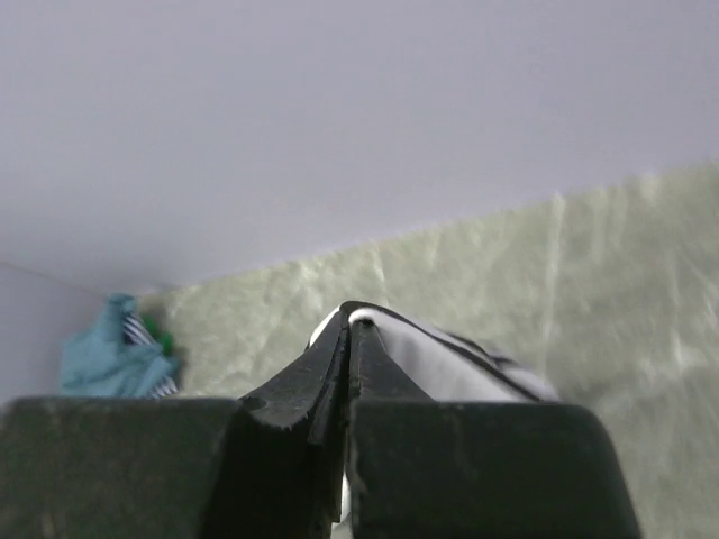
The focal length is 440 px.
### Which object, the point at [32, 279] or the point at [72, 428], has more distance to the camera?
point at [32, 279]

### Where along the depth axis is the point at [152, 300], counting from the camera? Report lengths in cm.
80.3

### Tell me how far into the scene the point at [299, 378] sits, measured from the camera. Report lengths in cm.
8.8

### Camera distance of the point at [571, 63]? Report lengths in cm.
33.8

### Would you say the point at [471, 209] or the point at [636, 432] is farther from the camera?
point at [471, 209]

